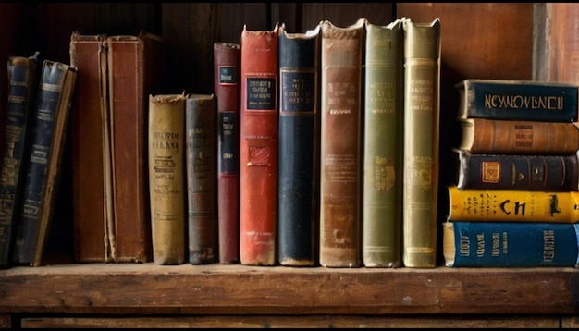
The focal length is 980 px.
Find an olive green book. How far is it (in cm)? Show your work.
Position in the image: (421, 142)
Edges: (419, 266), (423, 24)
Size in pixels = √((423 - 419)² + (266 - 24)²) = 242 px
Real size ≈ 23.6 cm
Depth = focal length · real size / size in pixels = 980 · 23.6 / 242 = 95.6 cm
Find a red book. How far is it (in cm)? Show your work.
Position in the image: (258, 148)
Edges: (256, 264), (260, 31)
Size in pixels = √((260 - 256)² + (264 - 31)²) = 233 px
Real size ≈ 22.9 cm
Depth = focal length · real size / size in pixels = 980 · 22.9 / 233 = 96.3 cm
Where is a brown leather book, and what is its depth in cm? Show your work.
Position in the image: (341, 144)
Edges: (339, 266), (341, 28)
Size in pixels = √((341 - 339)² + (266 - 28)²) = 238 px
Real size ≈ 23.3 cm
Depth = focal length · real size / size in pixels = 980 · 23.3 / 238 = 95.9 cm
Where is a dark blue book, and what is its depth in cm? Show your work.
Position in the image: (298, 148)
Edges: (298, 33), (298, 264)
Size in pixels = 264 - 33 = 231 px
Real size ≈ 22.6 cm
Depth = focal length · real size / size in pixels = 980 · 22.6 / 231 = 95.9 cm
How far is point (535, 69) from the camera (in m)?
1.085
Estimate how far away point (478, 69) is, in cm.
108.7
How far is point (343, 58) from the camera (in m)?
0.949
